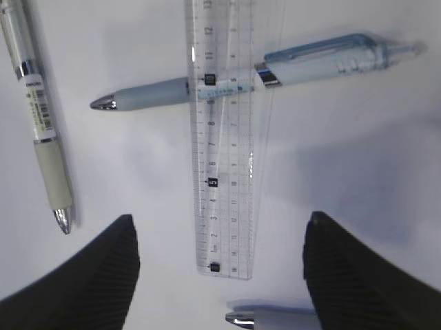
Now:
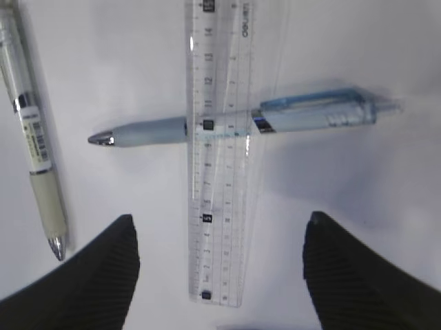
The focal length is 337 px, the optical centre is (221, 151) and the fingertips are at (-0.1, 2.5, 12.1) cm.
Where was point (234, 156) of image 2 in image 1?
[239, 112]
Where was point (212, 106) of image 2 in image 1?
[213, 59]
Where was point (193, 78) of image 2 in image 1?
[193, 28]
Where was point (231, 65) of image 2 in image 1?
[232, 12]
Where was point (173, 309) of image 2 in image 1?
[180, 283]
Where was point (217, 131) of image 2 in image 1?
[219, 86]
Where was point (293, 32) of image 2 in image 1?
out of view
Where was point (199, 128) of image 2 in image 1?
[201, 84]
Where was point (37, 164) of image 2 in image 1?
[41, 132]
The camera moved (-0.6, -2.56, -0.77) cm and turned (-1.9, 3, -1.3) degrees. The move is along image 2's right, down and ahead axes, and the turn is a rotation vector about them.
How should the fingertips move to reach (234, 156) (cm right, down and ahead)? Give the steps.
Same point in image 1: (239, 112)
Lens distortion: small
Without the rotation = (239, 112) rotated by (1.9, -3, 1.3) degrees = (222, 101)
Disparity in y = 101 - 156 = -55 px
Pixels from centre = 101 - 151 = -50 px
Depth = (focal length · move down - pixels from centre · move ahead) / disparity = (337 · (-2.56) - (-50) · (-0.77)) / (-55) = (-862.72 - 38.5) / (-55) = -901.22 / (-55) = 16.4 cm
Right of the camera = (x - centre x) · depth / focal length = (234 - 221) · 16.4 / 337 = 0.6 cm
Down from the camera = (y - centre y) · depth / focal length = (156 - 151) · 16.4 / 337 = 0.2 cm
From the fingertips = (right, down, depth) - fingertips = (0.6, 0.2, 16.4) - (-0.1, 2.5, 12.1) = (0.7, -2.3, 4.3) cm
Would closing now pinch that exact spot? no
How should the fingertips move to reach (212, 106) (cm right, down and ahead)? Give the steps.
Same point in image 1: (213, 59)
Lens distortion: small
Without the rotation = (213, 59) rotated by (1.9, -3, 1.3) degrees = (197, 46)
Disparity in y = 46 - 106 = -60 px
Pixels from centre = 46 - 151 = -105 px
Depth = (focal length · move down - pixels from centre · move ahead) / disparity = (337 · (-2.56) - (-105) · (-0.77)) / (-60) = (-862.72 - 80.85) / (-60) = -943.57 / (-60) = 15.7 cm
Right of the camera = (x - centre x) · depth / focal length = (212 - 221) · 15.7 / 337 = -0.4 cm
Down from the camera = (y - centre y) · depth / focal length = (106 - 151) · 15.7 / 337 = -2.1 cm
From the fingertips = (right, down, depth) - fingertips = (-0.4, -2.1, 15.7) - (-0.1, 2.5, 12.1) = (-0.3, -4.6, 3.6) cm
Would closing now pinch that exact spot? no
